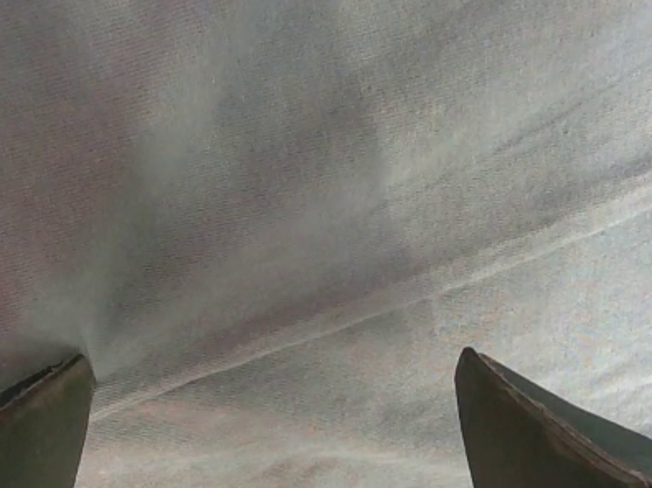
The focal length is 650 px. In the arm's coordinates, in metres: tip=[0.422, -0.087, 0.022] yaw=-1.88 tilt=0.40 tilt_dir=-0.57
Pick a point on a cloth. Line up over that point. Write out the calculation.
Cloth: at (264, 150)
Spot straight below the gripper: (263, 336)
Offset right in the picture ~ 0.001 m
Offset up in the picture ~ 0.047 m
Picture right, in the arm's axes = (cos(yaw), sin(yaw)) = (cos(-1.88), sin(-1.88)) = (-0.304, -0.953)
Picture up, in the arm's axes = (-sin(yaw), cos(yaw)) = (0.953, -0.304)
Move = offset right * picture right + offset up * picture up = 0.001 * (-0.304, -0.953) + 0.047 * (0.953, -0.304) = (0.044, -0.015) m
Goal = tip + move = (0.422, -0.087) + (0.044, -0.015) = (0.466, -0.102) m
Distance to move = sqrt(0.044**2 + (-0.015)**2) = 0.046 m
Lined up already (within 0.02 m)? 0.046 >= 0.02, so no
